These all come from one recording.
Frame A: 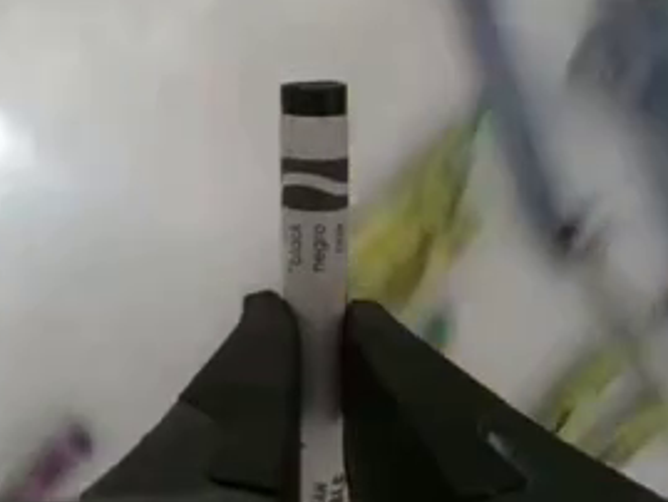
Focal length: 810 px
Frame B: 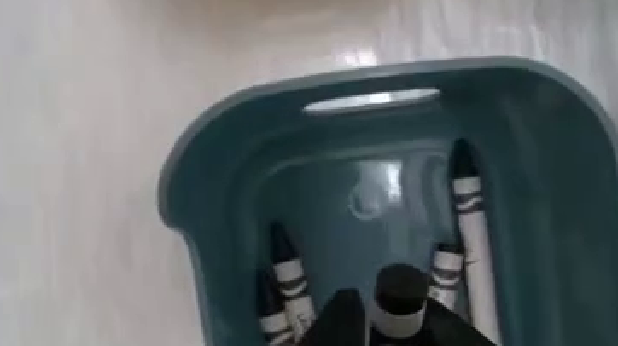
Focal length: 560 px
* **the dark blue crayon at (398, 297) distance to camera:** 0.09 m
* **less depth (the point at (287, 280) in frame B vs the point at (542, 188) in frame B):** the point at (542, 188) in frame B
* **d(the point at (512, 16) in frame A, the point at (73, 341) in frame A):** 0.16 m
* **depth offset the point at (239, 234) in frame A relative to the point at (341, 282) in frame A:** 0.11 m
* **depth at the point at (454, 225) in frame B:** 0.17 m
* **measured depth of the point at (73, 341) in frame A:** 0.19 m
